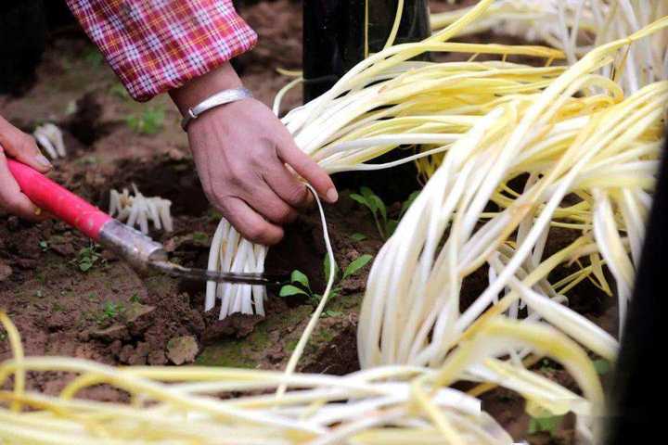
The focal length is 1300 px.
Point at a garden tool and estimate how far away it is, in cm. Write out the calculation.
Location: (119, 232)
Opposite edges: (10, 171), (277, 285)
Span in pixels = sqrt((277 - 10)^2 + (285 - 171)^2) = 290 px
Real span ≈ 26.7 cm
Distance from the camera = focal length * real span / span in pixels = 1300 * 26.7 / 290 = 119.7 cm
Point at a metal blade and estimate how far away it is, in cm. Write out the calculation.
Location: (220, 274)
Opposite edges: (149, 263), (285, 282)
Span in pixels = sqrt((285 - 149)^2 + (282 - 263)^2) = 137 px
Real span ≈ 12.4 cm
Distance from the camera = focal length * real span / span in pixels = 1300 * 12.4 / 137 = 117.7 cm
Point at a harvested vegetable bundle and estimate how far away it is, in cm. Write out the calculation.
Location: (517, 266)
Opposite edges: (372, 366), (665, 21)
Span in pixels = sqrt((665 - 372)^2 + (366 - 21)^2) = 453 px
Real span ≈ 39.1 cm
Distance from the camera = focal length * real span / span in pixels = 1300 * 39.1 / 453 = 112.2 cm
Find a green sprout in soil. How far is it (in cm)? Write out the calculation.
Location: (305, 286)
Opposite edges: (280, 296), (372, 258)
Span in pixels = sqrt((372 - 280)^2 + (296 - 258)^2) = 100 px
Real span ≈ 9.6 cm
Distance from the camera = focal length * real span / span in pixels = 1300 * 9.6 / 100 = 124.8 cm
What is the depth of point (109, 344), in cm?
121.1
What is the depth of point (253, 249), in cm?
125.1
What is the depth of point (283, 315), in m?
1.238
